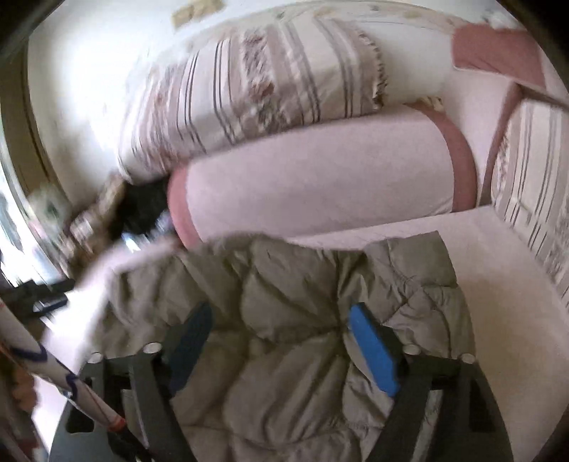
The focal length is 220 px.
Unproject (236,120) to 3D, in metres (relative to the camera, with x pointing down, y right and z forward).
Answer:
(-0.277, -0.101, 0.423)

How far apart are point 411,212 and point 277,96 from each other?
383 mm

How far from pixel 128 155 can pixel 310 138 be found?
1.683 ft

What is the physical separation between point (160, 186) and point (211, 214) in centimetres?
29.1

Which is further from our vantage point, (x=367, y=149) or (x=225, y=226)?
(x=225, y=226)

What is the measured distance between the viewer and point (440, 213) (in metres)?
0.41

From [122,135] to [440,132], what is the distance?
90.6cm

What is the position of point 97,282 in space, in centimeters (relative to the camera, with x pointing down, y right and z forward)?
(12.6, -61.0, 52.5)

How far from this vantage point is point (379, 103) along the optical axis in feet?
1.24

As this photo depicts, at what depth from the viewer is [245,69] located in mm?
379

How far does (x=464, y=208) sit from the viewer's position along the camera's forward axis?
393 mm

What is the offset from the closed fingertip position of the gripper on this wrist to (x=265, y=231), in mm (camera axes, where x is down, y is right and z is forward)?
(-66, -38, 363)

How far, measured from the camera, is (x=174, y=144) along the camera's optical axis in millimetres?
464

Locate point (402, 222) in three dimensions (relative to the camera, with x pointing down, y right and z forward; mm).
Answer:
(-50, 269, 434)

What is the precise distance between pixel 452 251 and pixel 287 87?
1.510 ft

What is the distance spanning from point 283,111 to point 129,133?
477 mm

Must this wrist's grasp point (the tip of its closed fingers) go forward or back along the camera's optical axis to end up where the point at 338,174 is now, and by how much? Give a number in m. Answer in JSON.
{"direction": "forward", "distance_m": 0.293}

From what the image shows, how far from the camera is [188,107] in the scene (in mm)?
423

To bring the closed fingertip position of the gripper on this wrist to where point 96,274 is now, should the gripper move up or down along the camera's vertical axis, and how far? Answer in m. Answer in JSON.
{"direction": "down", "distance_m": 0.070}

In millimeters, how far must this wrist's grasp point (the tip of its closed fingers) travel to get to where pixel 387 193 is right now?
389

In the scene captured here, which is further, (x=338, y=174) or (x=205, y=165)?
(x=205, y=165)

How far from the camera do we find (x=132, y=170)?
519mm

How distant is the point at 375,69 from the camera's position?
0.32 meters

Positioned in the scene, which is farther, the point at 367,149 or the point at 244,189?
the point at 244,189

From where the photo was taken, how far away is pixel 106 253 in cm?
63.7
